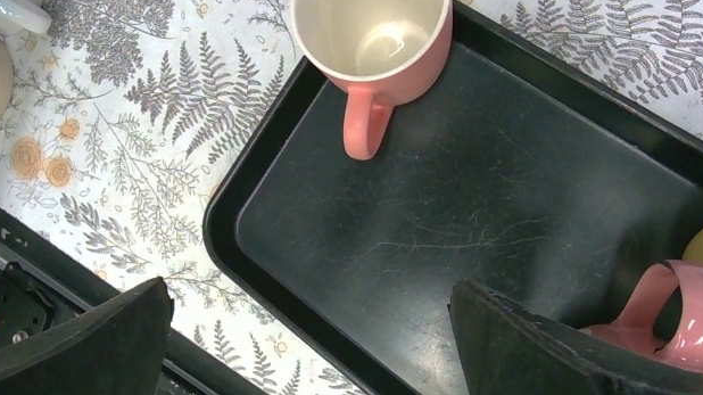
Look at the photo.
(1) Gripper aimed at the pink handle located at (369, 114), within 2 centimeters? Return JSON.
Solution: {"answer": false}
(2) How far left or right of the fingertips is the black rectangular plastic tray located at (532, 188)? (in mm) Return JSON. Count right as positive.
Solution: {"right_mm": 144}
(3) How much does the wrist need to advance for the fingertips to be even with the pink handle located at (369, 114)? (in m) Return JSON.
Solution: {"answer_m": 0.133}
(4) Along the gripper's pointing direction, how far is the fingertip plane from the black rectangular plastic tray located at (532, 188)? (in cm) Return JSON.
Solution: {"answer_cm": 14.3}
